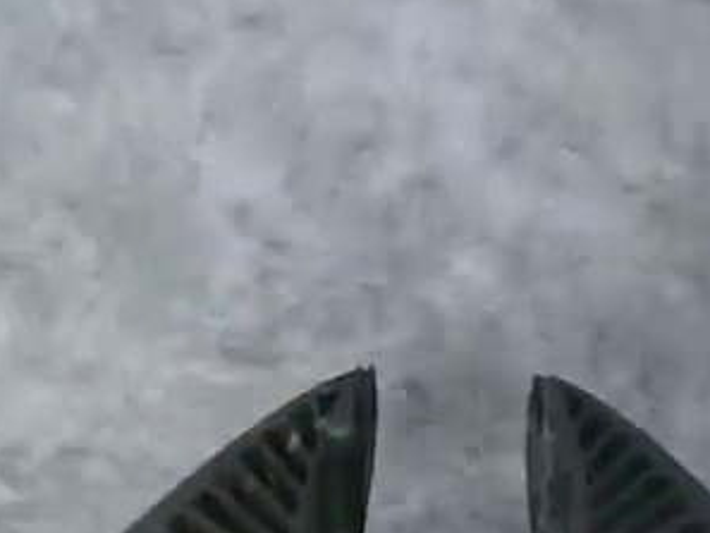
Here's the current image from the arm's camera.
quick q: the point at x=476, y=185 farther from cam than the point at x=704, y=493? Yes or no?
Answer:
Yes.
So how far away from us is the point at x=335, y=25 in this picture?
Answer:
~15.1 cm.
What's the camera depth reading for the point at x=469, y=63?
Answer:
~15.1 cm.
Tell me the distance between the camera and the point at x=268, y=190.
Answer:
~14.9 cm.
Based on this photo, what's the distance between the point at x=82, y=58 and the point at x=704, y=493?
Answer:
~9.8 cm.
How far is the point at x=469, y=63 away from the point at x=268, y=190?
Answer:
~3.3 cm.
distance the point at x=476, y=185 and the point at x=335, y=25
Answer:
~3.0 cm.
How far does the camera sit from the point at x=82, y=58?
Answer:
~15.0 cm.
